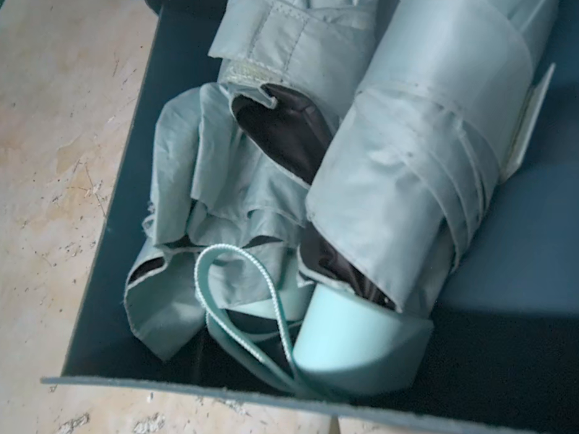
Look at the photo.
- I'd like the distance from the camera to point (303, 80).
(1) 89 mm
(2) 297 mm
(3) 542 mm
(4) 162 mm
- 4
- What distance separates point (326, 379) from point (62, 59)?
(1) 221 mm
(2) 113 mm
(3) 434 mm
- 3
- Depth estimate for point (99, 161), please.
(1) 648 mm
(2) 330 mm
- 2
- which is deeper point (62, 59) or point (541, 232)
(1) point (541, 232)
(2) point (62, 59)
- 2
